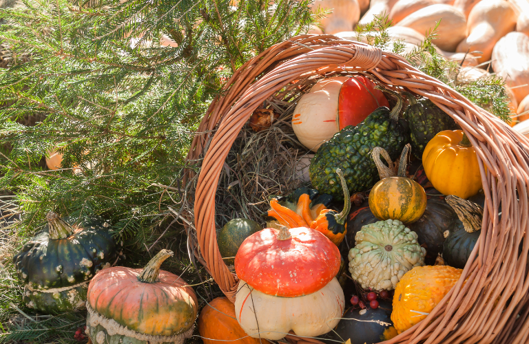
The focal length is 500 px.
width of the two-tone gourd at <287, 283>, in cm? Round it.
about 14 centimeters
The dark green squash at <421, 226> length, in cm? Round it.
about 15 centimeters
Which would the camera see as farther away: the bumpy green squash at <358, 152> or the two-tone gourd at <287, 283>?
the bumpy green squash
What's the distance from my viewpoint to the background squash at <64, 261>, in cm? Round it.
about 79 centimeters
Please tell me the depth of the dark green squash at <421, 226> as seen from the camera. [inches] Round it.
about 29 inches
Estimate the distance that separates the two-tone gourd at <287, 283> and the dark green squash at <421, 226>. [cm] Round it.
about 24 centimeters
